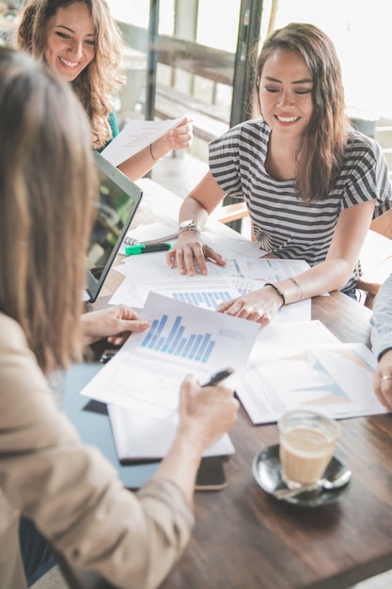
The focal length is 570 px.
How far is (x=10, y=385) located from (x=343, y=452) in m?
0.53

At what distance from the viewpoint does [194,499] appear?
2.58 feet

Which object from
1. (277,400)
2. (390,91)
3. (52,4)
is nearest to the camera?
(277,400)

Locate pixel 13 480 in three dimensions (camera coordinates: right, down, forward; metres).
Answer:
(-0.20, 0.20, 0.62)

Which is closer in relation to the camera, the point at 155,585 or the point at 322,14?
the point at 155,585

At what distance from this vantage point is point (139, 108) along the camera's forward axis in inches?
157

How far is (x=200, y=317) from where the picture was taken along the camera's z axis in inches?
44.3

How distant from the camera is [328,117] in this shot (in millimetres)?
1597

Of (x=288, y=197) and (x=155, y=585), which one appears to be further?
(x=288, y=197)

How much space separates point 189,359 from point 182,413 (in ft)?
0.68

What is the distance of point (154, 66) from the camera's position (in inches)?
143

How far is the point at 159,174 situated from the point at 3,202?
3.73 meters

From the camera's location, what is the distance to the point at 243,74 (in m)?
3.25

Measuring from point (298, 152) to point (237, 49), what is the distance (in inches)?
70.8

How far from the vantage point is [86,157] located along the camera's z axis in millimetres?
694

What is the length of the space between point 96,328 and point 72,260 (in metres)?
0.41

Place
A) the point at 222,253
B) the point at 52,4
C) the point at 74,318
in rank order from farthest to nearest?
the point at 52,4 → the point at 222,253 → the point at 74,318

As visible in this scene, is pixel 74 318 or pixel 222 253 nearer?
pixel 74 318

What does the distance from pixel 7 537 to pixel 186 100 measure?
3.66 m

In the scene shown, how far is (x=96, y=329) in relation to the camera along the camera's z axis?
1.12m

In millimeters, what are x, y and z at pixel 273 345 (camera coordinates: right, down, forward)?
(155, 103, 1157)

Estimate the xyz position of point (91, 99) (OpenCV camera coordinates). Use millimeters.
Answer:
(-379, -709, 2088)

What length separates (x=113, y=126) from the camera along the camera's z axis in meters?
2.27
